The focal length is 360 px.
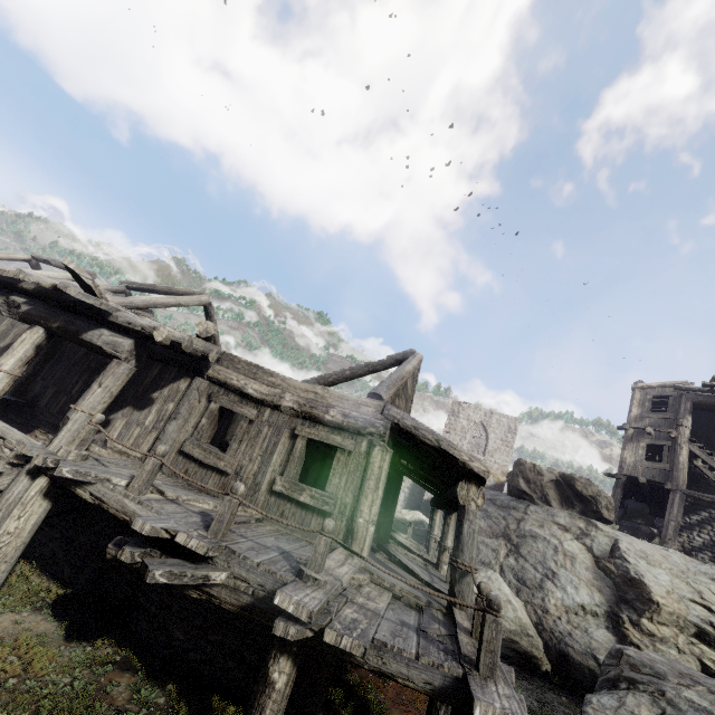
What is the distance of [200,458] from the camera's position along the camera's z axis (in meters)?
7.82

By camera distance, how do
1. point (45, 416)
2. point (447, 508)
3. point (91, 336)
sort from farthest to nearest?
point (447, 508)
point (45, 416)
point (91, 336)

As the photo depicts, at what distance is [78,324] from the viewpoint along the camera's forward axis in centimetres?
704

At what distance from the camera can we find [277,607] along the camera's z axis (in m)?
4.45

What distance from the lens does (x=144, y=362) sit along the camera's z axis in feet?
30.1

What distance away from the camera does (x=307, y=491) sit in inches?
282

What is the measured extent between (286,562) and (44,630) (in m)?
4.67

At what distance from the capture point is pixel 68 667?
5.49 m

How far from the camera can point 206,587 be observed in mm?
4609

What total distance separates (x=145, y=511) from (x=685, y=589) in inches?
666

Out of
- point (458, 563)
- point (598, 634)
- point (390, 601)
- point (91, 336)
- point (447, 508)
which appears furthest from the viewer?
point (598, 634)

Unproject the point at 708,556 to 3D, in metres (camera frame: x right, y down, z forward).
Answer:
(16.75, 9.51, 17.05)

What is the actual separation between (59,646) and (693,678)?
38.4 ft

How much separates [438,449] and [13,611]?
8.11 m

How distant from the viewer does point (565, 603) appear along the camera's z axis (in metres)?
12.6

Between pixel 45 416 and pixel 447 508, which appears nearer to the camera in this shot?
pixel 45 416

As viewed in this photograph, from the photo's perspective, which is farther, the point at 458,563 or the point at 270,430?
the point at 270,430

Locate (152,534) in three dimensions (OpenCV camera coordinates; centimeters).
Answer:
(-261, 225, 455)

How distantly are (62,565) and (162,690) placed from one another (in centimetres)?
343

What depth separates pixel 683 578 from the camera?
12.7 meters

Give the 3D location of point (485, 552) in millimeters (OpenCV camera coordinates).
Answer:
(5602, 8538, 15656)

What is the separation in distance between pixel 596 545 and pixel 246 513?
14.1 meters
